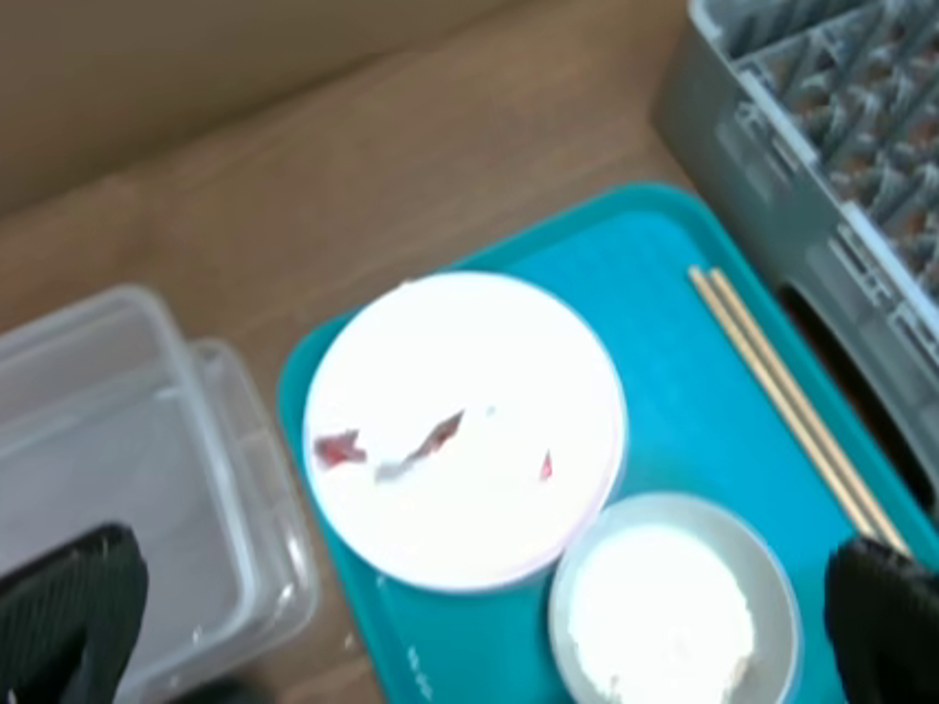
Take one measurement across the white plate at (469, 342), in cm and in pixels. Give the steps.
Real size: about 18.4 cm
Edges: (353, 546), (571, 313)
Size in the image = sqrt((571 - 353)^2 + (546 - 313)^2) = 319 px
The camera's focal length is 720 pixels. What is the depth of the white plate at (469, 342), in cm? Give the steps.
Distance from the camera = focal length * real size / size in the image = 720 * 18.4 / 319 = 41.5 cm
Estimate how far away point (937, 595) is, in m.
0.07
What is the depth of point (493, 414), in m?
0.43
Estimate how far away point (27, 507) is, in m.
0.43
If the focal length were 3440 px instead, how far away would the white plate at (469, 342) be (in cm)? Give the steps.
Distance from the camera = focal length * real size / size in the image = 3440 * 18.4 / 319 = 198.4 cm
